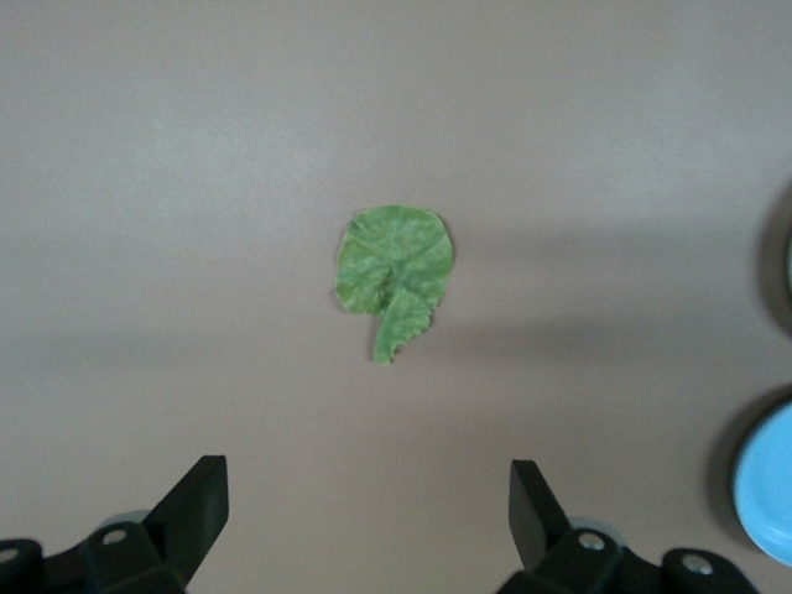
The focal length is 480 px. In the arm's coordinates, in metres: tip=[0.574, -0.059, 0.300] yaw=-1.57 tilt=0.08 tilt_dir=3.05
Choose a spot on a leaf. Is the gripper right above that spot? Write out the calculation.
Leaf: at (397, 253)
Going straight down, the gripper lands at: (391, 317)
Error right in the picture ≈ 0.007 m
Error up in the picture ≈ 0.058 m
Picture right, in the arm's axes = (cos(yaw), sin(yaw)) = (cos(-1.57), sin(-1.57)) = (0.001, -1.000)
Picture up, in the arm's axes = (-sin(yaw), cos(yaw)) = (1.000, 0.001)
Move = error right × picture right + error up × picture up = 0.007 × (0.001, -1.000) + 0.058 × (1.000, 0.001) = (0.058, -0.007) m
New position = tip + move = (0.574, -0.059) + (0.058, -0.007) = (0.632, -0.066) m
Distance to move = √(0.058² + (-0.007)²) = 0.058 m
Lined up (within 0.02 m)? 0.058 ≥ 0.02, so no
